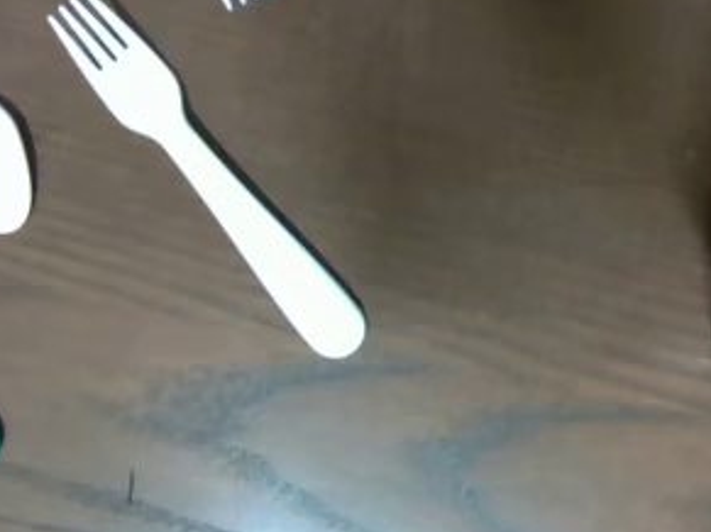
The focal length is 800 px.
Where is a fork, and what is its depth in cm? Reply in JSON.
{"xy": [133, 79], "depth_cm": 29.1}
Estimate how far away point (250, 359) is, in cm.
29.7
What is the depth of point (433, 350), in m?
0.30
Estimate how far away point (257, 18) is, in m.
0.30
